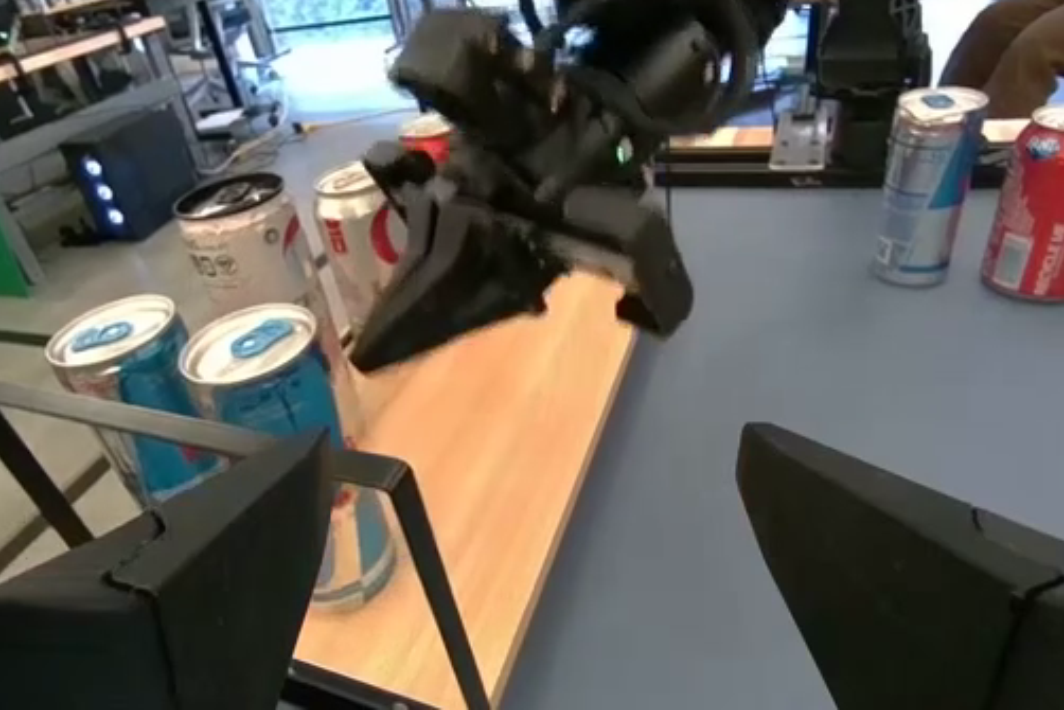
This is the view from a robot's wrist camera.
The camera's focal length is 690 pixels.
In the camera image, which way does the gripper travel when it goes straight from the silver-and-red cola can located at 361,221 over to the slim blue-and-silver can located at 940,113: right or left? Answer: right
If a laser pointer's dot moved from the slim blue-and-silver can located at 940,113 to the silver-and-red cola can located at 361,221 on a screen displaying this picture, would it travel right or left? Answer: left
